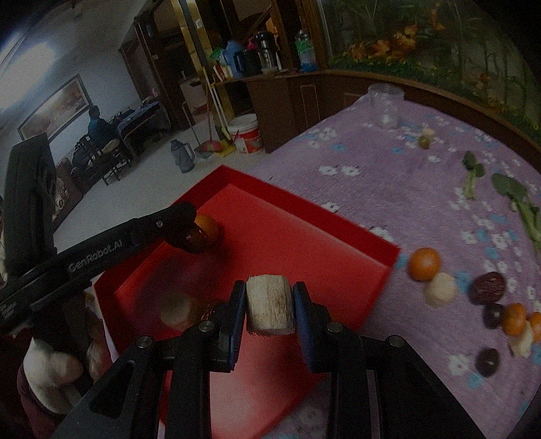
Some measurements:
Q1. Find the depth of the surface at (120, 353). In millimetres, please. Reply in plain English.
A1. From the viewpoint of this photo, the surface at (120, 353) is 129 mm away.

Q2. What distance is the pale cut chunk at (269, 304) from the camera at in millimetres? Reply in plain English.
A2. The depth of the pale cut chunk at (269, 304) is 100 mm.

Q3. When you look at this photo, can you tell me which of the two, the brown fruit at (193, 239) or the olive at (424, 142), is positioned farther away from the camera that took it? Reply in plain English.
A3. Ranking the brown fruit at (193, 239) and the olive at (424, 142) by depth, the farther comes out as the olive.

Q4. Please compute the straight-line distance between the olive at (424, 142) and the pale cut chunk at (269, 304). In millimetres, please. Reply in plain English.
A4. Measured point to point, the olive at (424, 142) and the pale cut chunk at (269, 304) are 380 mm apart.

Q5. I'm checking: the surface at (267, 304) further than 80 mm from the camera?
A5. yes

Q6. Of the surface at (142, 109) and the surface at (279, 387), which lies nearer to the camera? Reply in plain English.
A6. In the depth comparison of the surface at (142, 109) and the surface at (279, 387), the closer one is the surface at (279, 387).

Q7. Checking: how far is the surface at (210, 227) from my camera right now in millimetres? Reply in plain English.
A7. The surface at (210, 227) is at a depth of 210 mm.

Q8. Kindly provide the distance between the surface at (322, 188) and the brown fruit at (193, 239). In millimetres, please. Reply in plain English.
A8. Measured in 3D, the distance from the surface at (322, 188) to the brown fruit at (193, 239) is 175 mm.

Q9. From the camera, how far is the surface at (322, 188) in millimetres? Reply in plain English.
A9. The camera's distance to the surface at (322, 188) comes out to 259 mm.

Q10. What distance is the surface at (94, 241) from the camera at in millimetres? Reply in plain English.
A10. The z-distance from the camera to the surface at (94, 241) is 73 mm.

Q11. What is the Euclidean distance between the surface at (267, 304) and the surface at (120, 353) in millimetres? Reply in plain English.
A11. Between the surface at (267, 304) and the surface at (120, 353), the distance is 155 mm.

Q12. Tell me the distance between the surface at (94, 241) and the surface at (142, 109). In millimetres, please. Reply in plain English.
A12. The distance of the surface at (94, 241) from the surface at (142, 109) is about 3927 mm.

